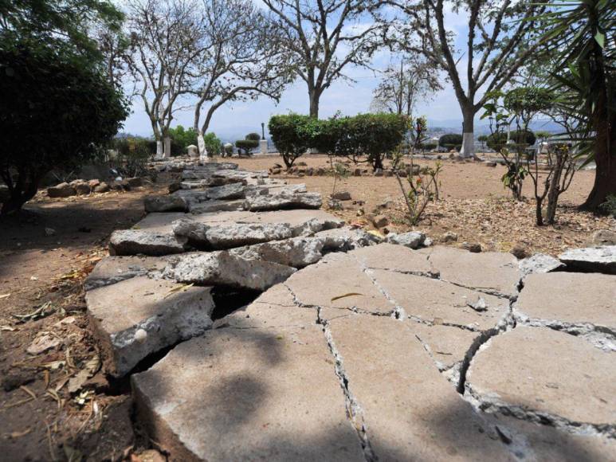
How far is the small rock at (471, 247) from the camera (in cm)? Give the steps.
Edges: (460, 246), (481, 248)
True span ≈ 15.4 cm
Span in the image = √((481 - 460)² + (248 - 246)²) = 21 px
Focal length ≈ 400 px
Distance = focal length × true span / span in the image = 400 × 15.4 / 21 = 293.3 cm
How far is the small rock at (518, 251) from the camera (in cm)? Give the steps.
Edges: (514, 245), (527, 257)
True span ≈ 12.1 cm
Span in the image = √((527 - 514)² + (257 - 245)²) = 18 px
Distance = focal length × true span / span in the image = 400 × 12.1 / 18 = 268.9 cm
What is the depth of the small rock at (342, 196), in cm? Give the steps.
Edges: (331, 196), (351, 195)
True span ≈ 25.4 cm
Span in the image = √((351 - 331)² + (196 - 195)²) = 20 px
Distance = focal length × true span / span in the image = 400 × 25.4 / 20 = 508.0 cm
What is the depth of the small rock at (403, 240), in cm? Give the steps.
Edges: (386, 236), (425, 241)
True span ≈ 28.2 cm
Span in the image = √((425 - 386)² + (241 - 236)²) = 39 px
Distance = focal length × true span / span in the image = 400 × 28.2 / 39 = 289.2 cm
